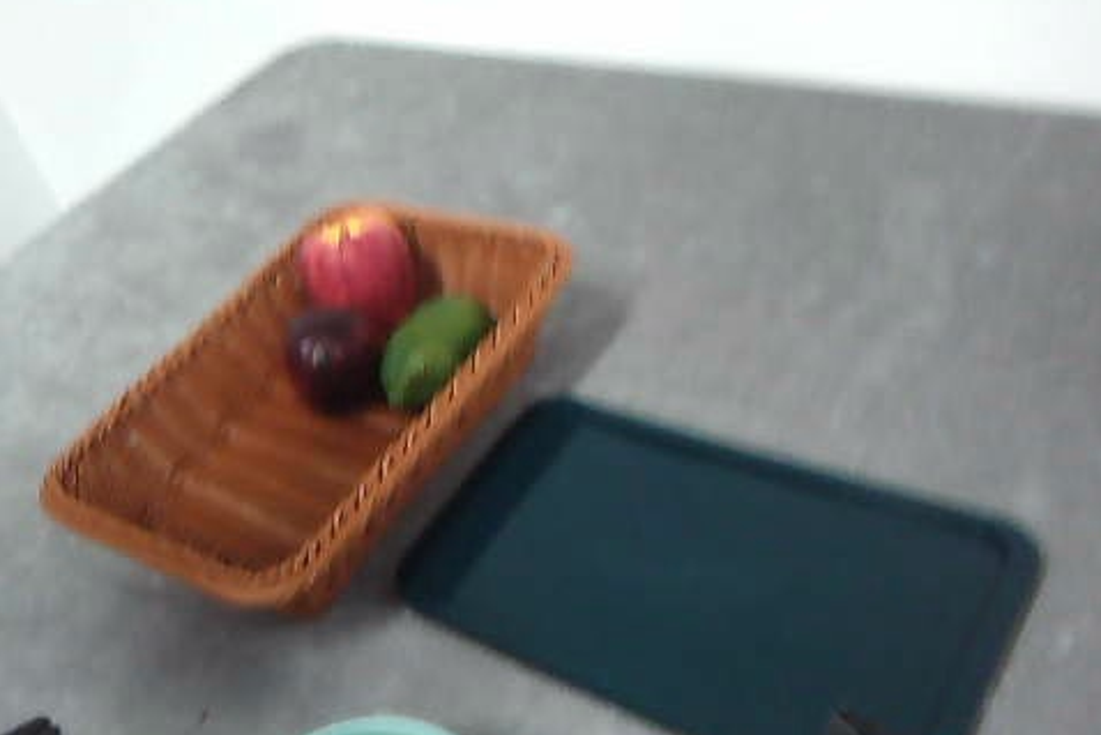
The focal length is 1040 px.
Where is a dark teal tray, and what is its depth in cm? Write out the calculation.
Position in the image: (738, 595)
Endpoints: (436, 522), (990, 678)
Span in the image = sqrt((990 - 436)**2 + (678 - 522)**2) = 576 px
True span ~ 26.6 cm
Distance from the camera = focal length * true span / span in the image = 1040 * 26.6 / 576 = 48.0 cm
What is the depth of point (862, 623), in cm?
45.9
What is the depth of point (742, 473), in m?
0.53
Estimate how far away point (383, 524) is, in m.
0.54
